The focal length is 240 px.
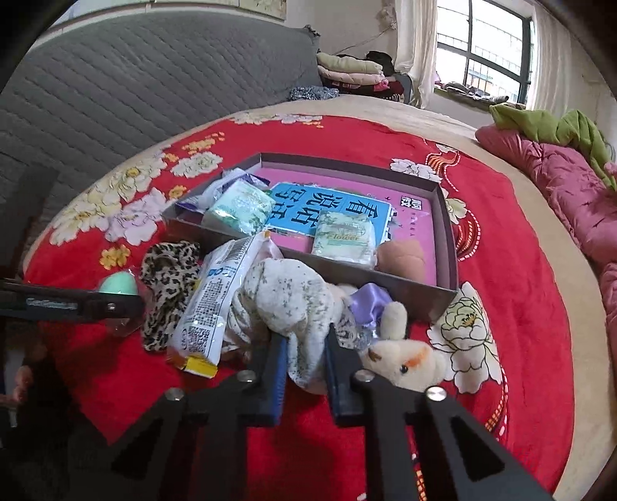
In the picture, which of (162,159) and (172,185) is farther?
(162,159)

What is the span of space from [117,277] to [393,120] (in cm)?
98.6

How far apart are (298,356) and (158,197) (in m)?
0.358

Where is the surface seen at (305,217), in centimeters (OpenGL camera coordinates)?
(-0.1, 6.0, -26.8)

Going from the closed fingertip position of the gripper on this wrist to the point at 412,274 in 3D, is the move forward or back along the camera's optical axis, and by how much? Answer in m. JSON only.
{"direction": "forward", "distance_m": 0.033}

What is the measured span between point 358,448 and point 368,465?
0.092 meters

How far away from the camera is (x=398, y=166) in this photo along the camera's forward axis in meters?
0.389

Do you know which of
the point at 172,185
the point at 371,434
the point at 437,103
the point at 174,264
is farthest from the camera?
the point at 437,103

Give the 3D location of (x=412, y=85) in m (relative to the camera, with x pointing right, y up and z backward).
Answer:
(1.087, 1.894, -1.698)

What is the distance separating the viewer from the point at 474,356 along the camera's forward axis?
13.0cm

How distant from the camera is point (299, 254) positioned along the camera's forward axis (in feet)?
0.584

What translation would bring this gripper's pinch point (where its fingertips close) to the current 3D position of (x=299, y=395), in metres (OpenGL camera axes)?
(-0.006, -0.047, -0.012)

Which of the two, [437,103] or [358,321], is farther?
[437,103]

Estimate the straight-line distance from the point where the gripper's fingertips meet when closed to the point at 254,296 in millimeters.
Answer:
37

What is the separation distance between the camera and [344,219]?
0.712 ft

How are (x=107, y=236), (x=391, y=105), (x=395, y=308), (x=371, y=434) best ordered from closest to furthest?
(x=371, y=434) < (x=395, y=308) < (x=107, y=236) < (x=391, y=105)

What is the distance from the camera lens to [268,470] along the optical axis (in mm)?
104

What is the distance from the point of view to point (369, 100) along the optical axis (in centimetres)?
118.7

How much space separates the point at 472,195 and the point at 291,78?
4.287 ft

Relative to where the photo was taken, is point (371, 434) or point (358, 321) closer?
point (371, 434)

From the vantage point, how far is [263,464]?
107mm

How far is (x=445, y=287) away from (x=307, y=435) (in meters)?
0.151

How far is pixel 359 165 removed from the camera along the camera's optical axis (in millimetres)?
329

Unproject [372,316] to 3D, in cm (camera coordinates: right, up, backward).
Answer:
(4.3, -3.0, -14.7)

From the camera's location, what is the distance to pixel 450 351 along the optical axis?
0.490ft

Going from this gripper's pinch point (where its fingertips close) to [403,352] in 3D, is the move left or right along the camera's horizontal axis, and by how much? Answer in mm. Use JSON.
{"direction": "right", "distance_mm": 55}

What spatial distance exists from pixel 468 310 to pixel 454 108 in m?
2.832
